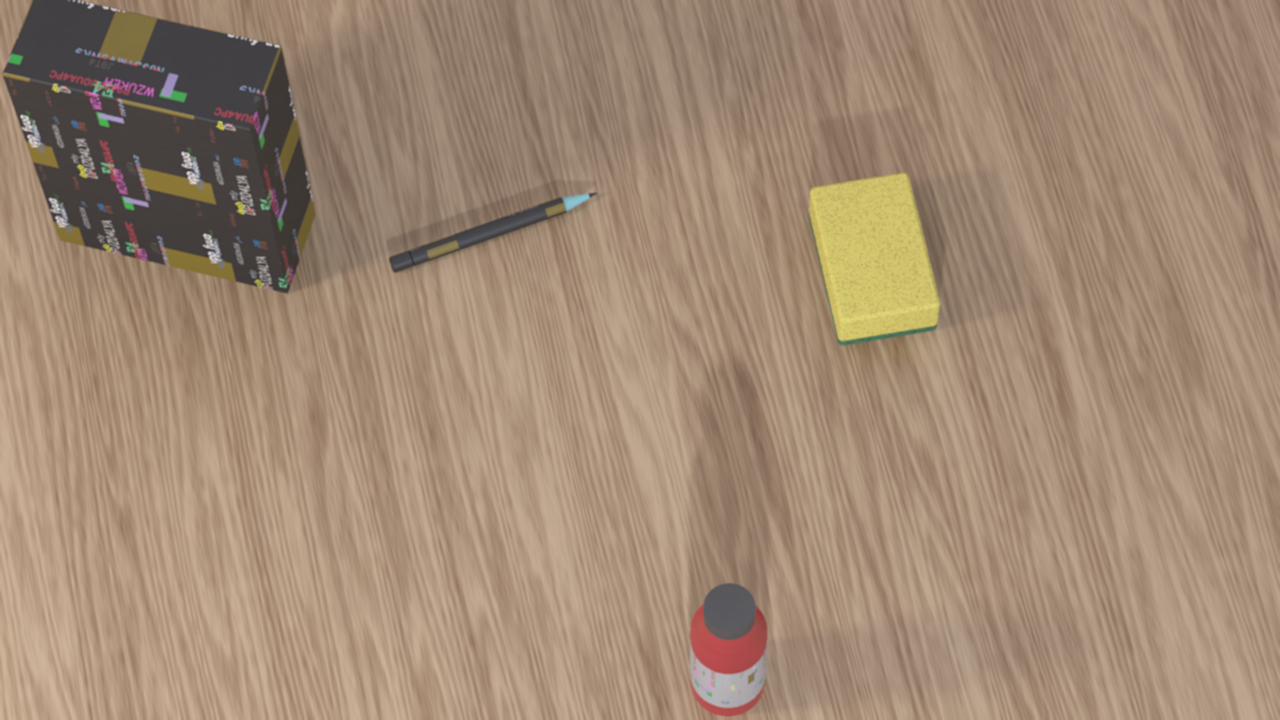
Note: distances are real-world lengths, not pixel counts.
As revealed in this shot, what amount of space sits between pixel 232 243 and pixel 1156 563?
603 mm

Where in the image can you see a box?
[163, 141]

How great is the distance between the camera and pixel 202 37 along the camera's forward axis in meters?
2.013

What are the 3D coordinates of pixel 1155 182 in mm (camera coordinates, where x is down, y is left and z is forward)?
(-114, -332, 2197)

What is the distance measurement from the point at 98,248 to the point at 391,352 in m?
0.204

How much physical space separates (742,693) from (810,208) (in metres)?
0.339

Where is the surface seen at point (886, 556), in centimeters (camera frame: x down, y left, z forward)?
(12.0, -15.0, 208.3)

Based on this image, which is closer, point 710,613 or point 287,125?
point 710,613

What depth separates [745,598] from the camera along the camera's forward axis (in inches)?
76.64

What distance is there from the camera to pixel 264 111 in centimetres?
200.7

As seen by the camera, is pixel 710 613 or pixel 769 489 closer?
pixel 710 613

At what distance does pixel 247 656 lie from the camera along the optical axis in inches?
81.09

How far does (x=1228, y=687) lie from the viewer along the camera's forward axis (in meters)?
2.042

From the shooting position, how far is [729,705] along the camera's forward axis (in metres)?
2.022

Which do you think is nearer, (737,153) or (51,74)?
(51,74)

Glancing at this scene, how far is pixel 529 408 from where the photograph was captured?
2.131 m

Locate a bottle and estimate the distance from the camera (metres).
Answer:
(728, 651), 1.958 metres

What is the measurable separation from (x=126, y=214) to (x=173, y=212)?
38mm

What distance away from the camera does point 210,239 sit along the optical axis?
2128mm
